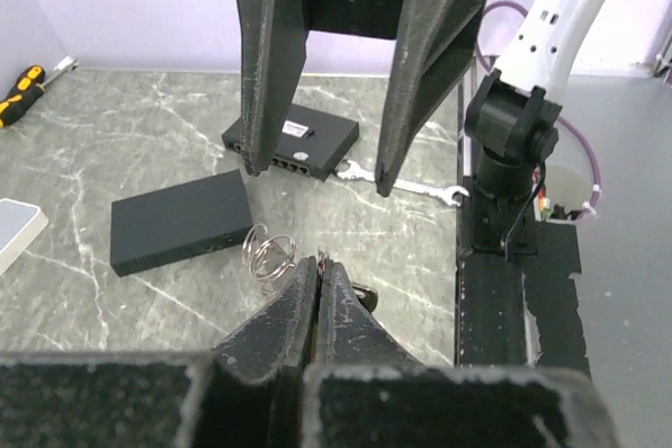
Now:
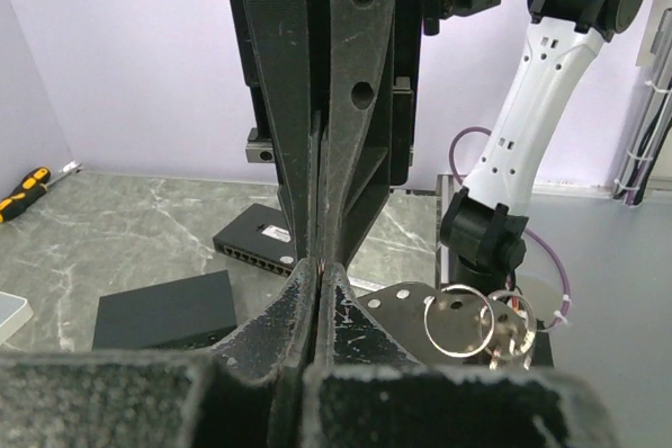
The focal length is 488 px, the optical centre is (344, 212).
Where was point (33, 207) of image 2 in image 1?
[32, 110]
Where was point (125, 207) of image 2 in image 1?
[128, 106]
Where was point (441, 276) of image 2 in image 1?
[464, 168]
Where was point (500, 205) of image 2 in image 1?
[536, 88]
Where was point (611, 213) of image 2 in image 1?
[650, 93]
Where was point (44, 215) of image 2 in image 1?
[45, 118]
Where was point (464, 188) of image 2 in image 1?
[496, 71]
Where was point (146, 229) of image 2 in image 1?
[152, 128]
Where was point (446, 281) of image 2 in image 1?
[468, 174]
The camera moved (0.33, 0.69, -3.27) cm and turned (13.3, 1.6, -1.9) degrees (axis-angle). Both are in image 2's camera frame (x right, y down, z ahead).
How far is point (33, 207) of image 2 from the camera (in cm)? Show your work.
In image 1: (32, 110)
Lens distortion: small
Corrected for the turn = (32, 110) rotated by (-13.3, -1.6, 1.9) degrees = (22, 214)
Parallax in x = 22 - 33 = -11 px
Pixels from centre = 22 - 344 = -322 px
Depth = (focal length * move right - pixels from centre * move ahead) / parallax = (488 * 0.33 - (-322) * (-3.27)) / (-11) = (161.04 - 1052.94) / (-11) = -891.9 / (-11) = 81.1 cm
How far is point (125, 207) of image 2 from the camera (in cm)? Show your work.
In image 1: (128, 106)
Lens distortion: small
Corrected for the turn = (128, 106) rotated by (-13.3, -1.6, 1.9) degrees = (119, 213)
Parallax in x = 119 - 125 = -6 px, too small to triangulate
Estimated depth ~ 79.9 cm
